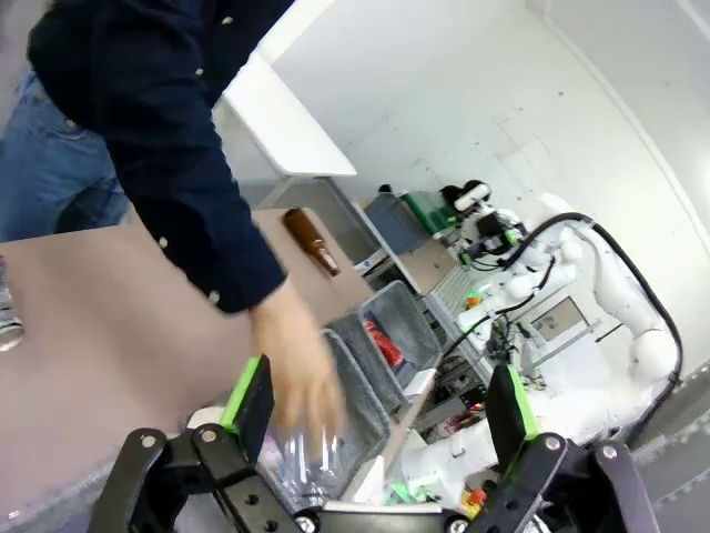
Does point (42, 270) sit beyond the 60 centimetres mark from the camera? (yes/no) no
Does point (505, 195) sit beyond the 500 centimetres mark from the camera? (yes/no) no
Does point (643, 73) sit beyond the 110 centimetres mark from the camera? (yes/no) yes
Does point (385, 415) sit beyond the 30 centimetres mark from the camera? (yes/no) yes
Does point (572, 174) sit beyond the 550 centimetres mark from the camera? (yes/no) no
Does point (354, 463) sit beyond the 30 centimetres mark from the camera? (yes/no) yes
